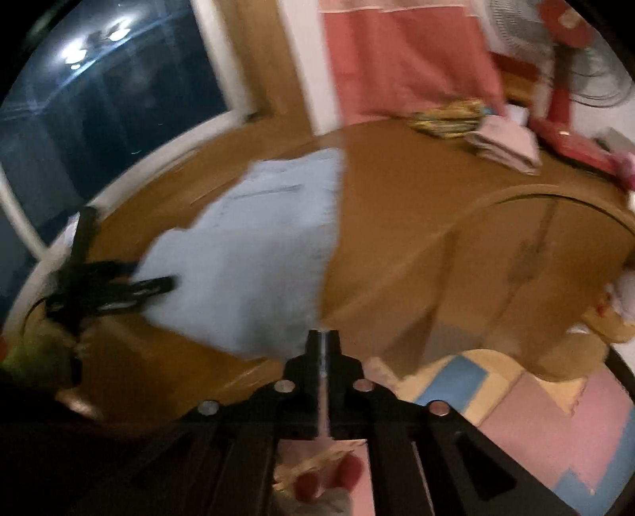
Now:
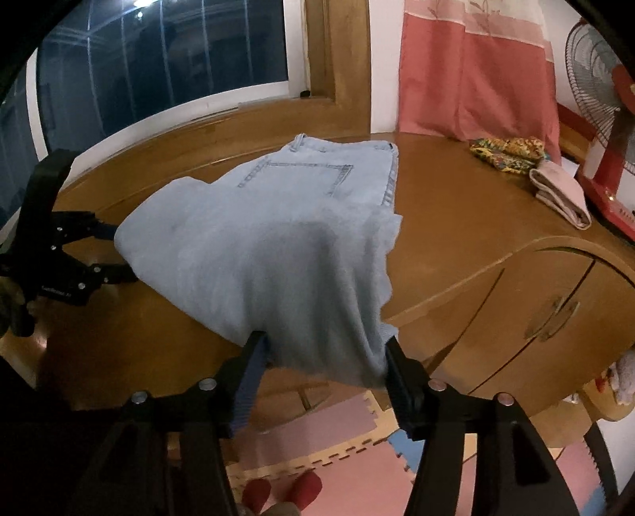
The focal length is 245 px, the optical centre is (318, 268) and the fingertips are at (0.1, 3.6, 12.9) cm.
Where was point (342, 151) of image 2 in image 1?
[293, 169]
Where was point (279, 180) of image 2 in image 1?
[245, 212]
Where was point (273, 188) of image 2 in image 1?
[242, 221]
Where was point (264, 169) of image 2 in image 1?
[232, 204]
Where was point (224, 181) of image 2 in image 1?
[202, 224]
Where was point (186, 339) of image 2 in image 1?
[206, 359]
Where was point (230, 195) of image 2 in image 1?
[209, 237]
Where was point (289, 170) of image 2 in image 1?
[252, 200]
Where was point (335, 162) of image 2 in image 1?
[288, 183]
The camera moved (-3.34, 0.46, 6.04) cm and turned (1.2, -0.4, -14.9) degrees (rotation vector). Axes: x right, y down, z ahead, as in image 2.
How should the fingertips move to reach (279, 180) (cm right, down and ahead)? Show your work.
In image 1: (245, 212)
Lens distortion: small
With the camera's turn undone = (245, 212) rotated by (-1.2, 0.4, 14.9) degrees = (263, 201)
Disparity in y = 201 - 180 = 21 px
Pixels from centre = 201 - 268 = -67 px
Depth = (focal length * move down - pixels from centre * move ahead) / disparity = (245 * 0.46 - (-67) * 6.04) / 21 = (112.7 - (-404.68)) / 21 = 517.38 / 21 = 24.6 cm
Right of the camera ~ -4.2 cm
Down from the camera ~ -9.4 cm
Offset = (right, down, depth) - fingertips = (-4.2, -9.4, 24.6) - (0.1, 3.6, 12.9) = (-4.3, -13.0, 11.7) cm
Is that point where the fingertips would close? no
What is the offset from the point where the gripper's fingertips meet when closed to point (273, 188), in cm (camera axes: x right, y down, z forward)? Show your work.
In image 1: (242, 221)
Lens distortion: small
With the camera's turn undone = (242, 221) rotated by (-1.2, 0.4, 14.9) degrees = (258, 209)
Disparity in y = 209 - 188 = 21 px
Pixels from centre = 209 - 268 = -59 px
Depth = (focal length * move down - pixels from centre * move ahead) / disparity = (245 * 0.46 - (-59) * 6.04) / 21 = (112.7 - (-356.36)) / 21 = 469.06 / 21 = 22.3 cm
Right of the camera ~ -4.3 cm
Down from the camera ~ -7.7 cm
Offset = (right, down, depth) - fingertips = (-4.3, -7.7, 22.3) - (0.1, 3.6, 12.9) = (-4.4, -11.3, 9.4) cm
Is that point where the fingertips would close? no
